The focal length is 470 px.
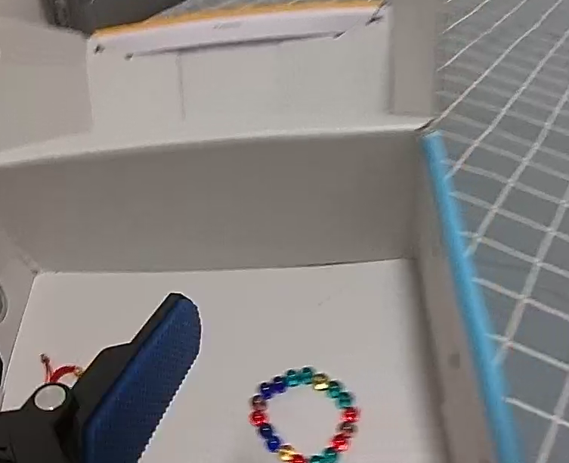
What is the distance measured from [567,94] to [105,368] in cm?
54.1

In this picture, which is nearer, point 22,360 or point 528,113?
point 22,360

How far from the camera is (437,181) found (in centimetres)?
21.7

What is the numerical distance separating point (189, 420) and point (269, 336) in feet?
0.260

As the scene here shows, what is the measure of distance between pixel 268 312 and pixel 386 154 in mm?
137

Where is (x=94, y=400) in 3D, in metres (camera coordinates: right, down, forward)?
(-0.037, 0.031, 0.078)

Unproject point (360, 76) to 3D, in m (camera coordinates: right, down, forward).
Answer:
(0.075, -0.156, 0.449)

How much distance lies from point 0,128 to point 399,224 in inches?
12.91

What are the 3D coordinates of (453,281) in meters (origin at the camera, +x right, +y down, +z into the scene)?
(0.070, 0.022, 0.186)

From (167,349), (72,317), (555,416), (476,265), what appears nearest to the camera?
(167,349)

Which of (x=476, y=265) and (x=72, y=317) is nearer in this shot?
(x=476, y=265)

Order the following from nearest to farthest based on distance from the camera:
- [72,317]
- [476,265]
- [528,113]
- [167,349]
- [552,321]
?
[167,349] < [552,321] < [476,265] < [72,317] < [528,113]

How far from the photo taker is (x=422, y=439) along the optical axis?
0.807 feet

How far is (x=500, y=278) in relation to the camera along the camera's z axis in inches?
11.92

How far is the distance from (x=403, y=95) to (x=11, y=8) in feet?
2.913

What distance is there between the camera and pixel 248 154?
263mm

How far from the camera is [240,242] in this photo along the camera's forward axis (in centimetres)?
32.3

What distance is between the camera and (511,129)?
16.26 inches

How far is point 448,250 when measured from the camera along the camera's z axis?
19.4 centimetres

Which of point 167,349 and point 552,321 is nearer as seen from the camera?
point 167,349

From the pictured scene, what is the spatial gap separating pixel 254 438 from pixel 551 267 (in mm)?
239

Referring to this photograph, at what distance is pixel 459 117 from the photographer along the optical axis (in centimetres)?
43.6

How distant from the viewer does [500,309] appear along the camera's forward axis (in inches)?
11.32
